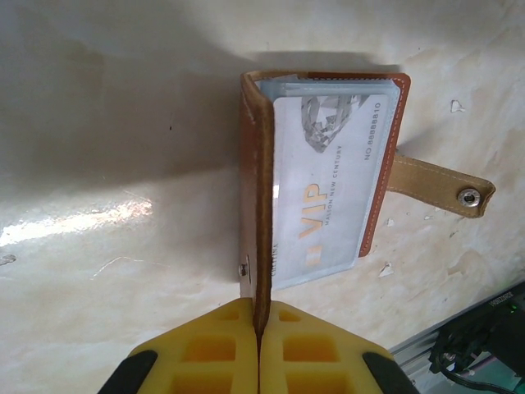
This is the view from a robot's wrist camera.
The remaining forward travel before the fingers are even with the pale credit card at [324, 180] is 5.9 cm.
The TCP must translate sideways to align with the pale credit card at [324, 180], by 2.8 cm right.
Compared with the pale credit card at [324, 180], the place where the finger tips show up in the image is lower.
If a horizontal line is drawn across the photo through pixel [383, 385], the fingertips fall above it.
